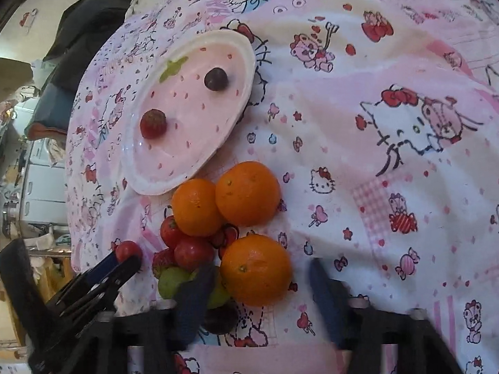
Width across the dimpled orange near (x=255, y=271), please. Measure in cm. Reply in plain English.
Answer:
The real-world width of the dimpled orange near (x=255, y=271) is close to 4.1 cm.
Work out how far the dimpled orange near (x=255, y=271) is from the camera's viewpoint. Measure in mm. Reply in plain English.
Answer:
The camera is separated from the dimpled orange near (x=255, y=271) by 108 mm.
